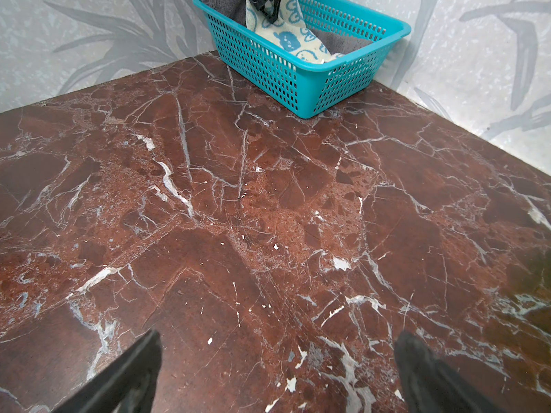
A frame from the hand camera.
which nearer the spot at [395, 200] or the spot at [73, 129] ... The spot at [395, 200].
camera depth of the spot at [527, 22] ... 34.6 centimeters.
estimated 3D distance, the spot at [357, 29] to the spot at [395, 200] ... 36.1 centimeters.
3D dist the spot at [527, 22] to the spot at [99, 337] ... 66.7 centimeters.
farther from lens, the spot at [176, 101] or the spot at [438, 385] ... The spot at [176, 101].
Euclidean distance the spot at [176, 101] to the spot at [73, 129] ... 17.1 centimeters.
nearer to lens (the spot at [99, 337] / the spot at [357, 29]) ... The spot at [99, 337].
